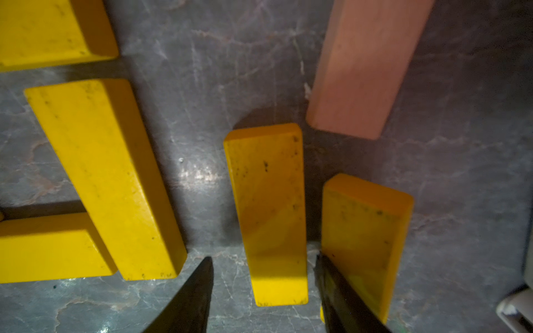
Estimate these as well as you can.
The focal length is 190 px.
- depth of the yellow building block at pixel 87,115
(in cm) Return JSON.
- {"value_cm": 6.9}
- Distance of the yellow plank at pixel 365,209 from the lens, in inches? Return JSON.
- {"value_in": 2.7}
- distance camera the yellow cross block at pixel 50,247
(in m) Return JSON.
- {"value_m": 0.094}
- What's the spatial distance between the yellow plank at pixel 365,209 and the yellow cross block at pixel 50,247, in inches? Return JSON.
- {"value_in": 5.8}
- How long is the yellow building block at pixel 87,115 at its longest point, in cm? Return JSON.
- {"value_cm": 8.9}
